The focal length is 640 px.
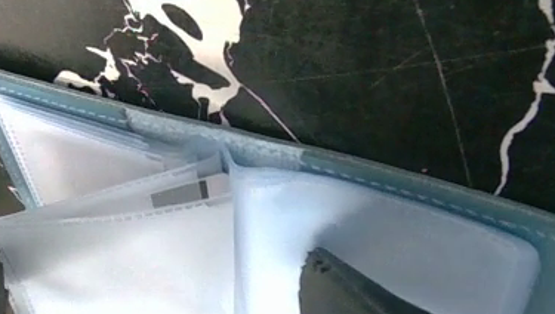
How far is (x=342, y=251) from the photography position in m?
0.145

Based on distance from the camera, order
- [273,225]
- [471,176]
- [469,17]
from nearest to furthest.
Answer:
1. [469,17]
2. [471,176]
3. [273,225]

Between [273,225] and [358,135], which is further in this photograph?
[273,225]

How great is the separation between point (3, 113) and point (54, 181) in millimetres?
25

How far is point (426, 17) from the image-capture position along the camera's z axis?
0.107 m

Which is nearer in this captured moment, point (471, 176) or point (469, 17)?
point (469, 17)

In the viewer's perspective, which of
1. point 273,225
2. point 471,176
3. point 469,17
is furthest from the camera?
point 273,225

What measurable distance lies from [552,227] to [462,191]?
0.051 feet

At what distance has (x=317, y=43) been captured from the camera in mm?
119

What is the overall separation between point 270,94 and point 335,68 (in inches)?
0.65

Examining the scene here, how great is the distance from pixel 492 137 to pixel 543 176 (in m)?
0.011

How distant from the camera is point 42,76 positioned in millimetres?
162

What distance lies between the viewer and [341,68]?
12.0 centimetres

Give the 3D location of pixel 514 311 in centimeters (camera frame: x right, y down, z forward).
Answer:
(4.5, 3.0, 13.5)

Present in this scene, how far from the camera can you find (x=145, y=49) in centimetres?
13.8

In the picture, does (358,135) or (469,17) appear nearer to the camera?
(469,17)

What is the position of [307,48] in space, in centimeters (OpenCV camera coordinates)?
(0.5, -2.0, 12.0)

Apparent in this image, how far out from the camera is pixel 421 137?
0.403 ft

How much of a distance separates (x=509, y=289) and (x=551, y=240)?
1.4cm

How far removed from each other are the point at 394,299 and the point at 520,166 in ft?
0.103

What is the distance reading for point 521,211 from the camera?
0.122 m

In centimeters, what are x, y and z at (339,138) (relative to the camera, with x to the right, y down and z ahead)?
(1.2, -0.4, 13.2)

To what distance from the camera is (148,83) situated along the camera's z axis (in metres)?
0.145
